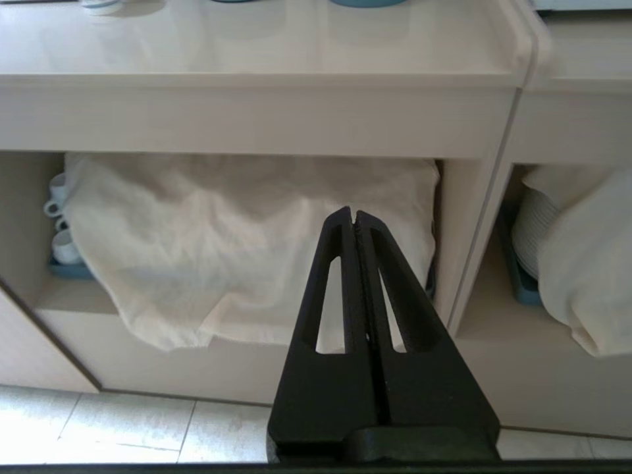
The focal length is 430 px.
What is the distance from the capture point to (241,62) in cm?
46.3

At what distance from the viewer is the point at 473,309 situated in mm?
807

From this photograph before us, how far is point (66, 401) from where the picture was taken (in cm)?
114.5

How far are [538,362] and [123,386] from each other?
0.961 metres

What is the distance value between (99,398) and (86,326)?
0.370 metres

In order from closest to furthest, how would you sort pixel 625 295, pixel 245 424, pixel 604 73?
pixel 604 73
pixel 625 295
pixel 245 424

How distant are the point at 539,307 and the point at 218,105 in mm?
680

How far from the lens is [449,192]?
680 mm

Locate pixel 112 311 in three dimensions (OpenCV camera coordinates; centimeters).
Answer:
(-40.5, 14.7, 85.2)

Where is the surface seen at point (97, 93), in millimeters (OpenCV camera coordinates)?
(-245, -161, 483)

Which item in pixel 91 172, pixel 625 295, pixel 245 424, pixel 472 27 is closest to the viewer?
pixel 472 27

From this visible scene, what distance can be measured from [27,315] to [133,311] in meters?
0.235

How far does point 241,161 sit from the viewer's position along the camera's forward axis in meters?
0.799

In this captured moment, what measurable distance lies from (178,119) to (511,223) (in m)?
0.714

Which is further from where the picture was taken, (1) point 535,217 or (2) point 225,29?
(1) point 535,217

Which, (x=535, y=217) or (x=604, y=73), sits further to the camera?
(x=535, y=217)

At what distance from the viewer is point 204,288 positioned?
0.842m

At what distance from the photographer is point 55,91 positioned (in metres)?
0.488

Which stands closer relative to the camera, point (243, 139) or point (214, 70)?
point (214, 70)

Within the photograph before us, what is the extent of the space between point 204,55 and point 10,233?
595 millimetres

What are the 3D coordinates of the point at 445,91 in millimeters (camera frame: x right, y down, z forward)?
(132, -147, 435)

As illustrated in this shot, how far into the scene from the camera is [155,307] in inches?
32.93

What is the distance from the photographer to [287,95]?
1.504 feet
